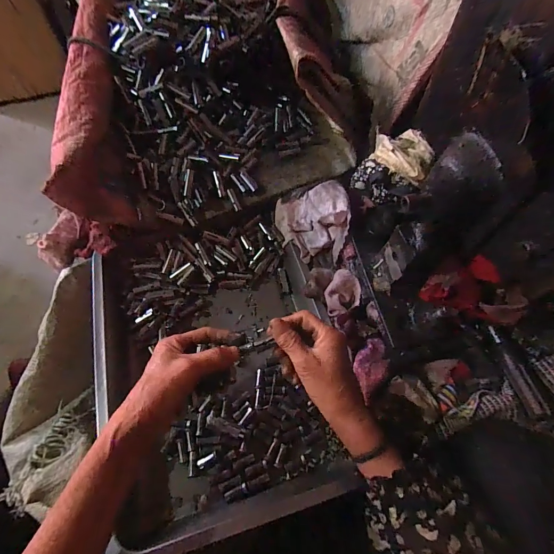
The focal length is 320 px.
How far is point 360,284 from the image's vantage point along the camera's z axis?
1.359 ft

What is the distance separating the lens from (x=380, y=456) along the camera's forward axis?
0.288 meters

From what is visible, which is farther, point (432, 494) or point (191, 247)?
point (191, 247)

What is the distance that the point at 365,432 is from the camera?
0.292 m

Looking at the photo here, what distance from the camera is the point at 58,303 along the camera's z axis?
41.3 cm

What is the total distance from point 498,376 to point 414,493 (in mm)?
186

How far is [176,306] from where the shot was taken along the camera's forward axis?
44.8 centimetres

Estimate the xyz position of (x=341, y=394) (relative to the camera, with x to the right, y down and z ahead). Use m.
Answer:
(0.058, 0.107, 0.295)

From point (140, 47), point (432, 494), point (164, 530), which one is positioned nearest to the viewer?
point (432, 494)

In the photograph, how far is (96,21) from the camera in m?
0.477

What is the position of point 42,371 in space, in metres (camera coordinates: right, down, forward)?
(-0.294, 0.118, 0.407)

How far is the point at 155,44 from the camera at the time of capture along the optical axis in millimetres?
454

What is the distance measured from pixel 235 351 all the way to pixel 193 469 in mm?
149

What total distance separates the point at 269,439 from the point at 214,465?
66mm

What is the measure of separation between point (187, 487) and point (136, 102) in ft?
1.674

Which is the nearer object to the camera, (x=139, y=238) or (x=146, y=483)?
(x=146, y=483)

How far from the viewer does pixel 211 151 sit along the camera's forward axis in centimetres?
47.9

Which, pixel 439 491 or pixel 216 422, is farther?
pixel 216 422

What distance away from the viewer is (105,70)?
45.6 centimetres

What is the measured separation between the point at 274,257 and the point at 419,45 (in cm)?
30.6

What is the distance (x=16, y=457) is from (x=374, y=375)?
436 millimetres

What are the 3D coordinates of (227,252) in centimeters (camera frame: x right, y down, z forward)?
(-7.2, -3.6, 47.2)

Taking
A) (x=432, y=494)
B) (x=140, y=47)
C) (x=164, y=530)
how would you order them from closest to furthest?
(x=432, y=494), (x=164, y=530), (x=140, y=47)
